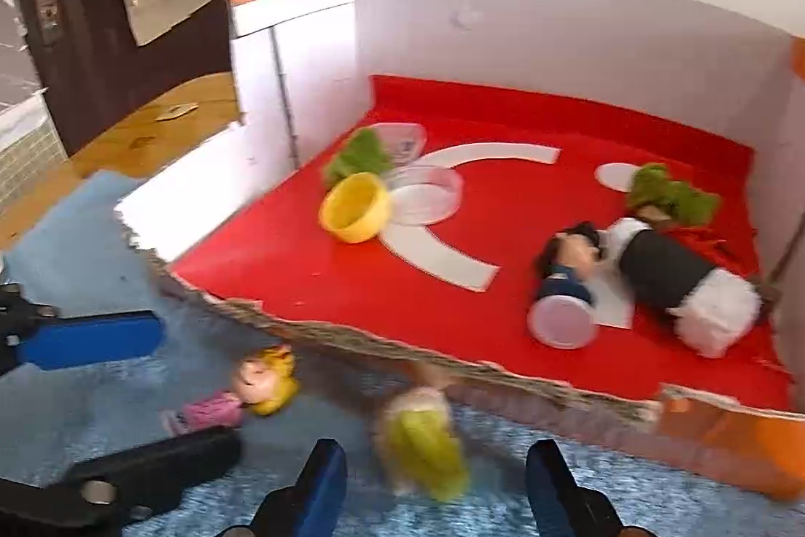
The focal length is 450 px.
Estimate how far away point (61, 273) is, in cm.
20.8
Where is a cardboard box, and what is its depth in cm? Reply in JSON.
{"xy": [765, 448], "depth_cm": 8.3}
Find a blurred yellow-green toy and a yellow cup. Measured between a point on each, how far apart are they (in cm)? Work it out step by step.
Blurred yellow-green toy: pixel (424, 441), depth ≈ 11.3 cm
Yellow cup: pixel (357, 208), depth ≈ 18.6 cm
Difference across the image ≈ 8.7 cm
Depth difference = 18.6 - 11.3 = 7.3 cm
Straight-line distance = √(difference across the image² + depth difference²) = √(8.7² + 7.3²) = 11.4 cm
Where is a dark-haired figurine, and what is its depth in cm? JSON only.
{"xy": [565, 279], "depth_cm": 14.2}
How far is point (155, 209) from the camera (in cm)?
16.9
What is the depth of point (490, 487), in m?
0.12
